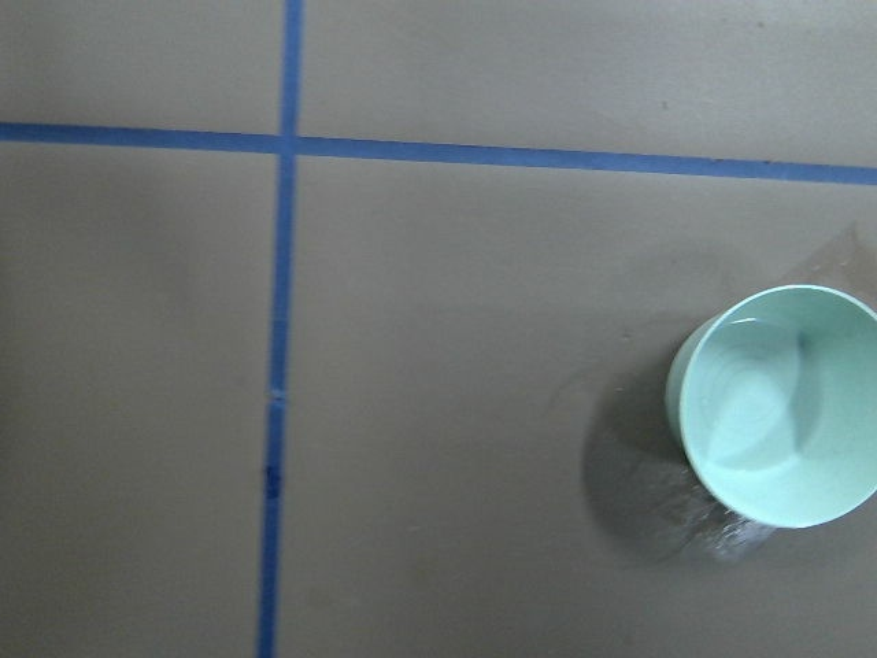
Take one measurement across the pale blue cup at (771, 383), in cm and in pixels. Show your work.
Physical size: about 12.0 cm
Opposite edges: (771, 289), (771, 524)
Size in the image = 524 - 289 = 235 px
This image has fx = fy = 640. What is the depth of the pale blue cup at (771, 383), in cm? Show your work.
Depth = focal length * physical size / size in the image = 640 * 12.0 / 235 = 32.7 cm
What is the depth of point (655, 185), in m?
0.353
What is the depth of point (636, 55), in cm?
34.9
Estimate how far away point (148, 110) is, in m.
0.334
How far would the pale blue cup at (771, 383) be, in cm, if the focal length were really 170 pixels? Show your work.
Depth = focal length * physical size / size in the image = 170 * 12.0 / 235 = 8.7 cm
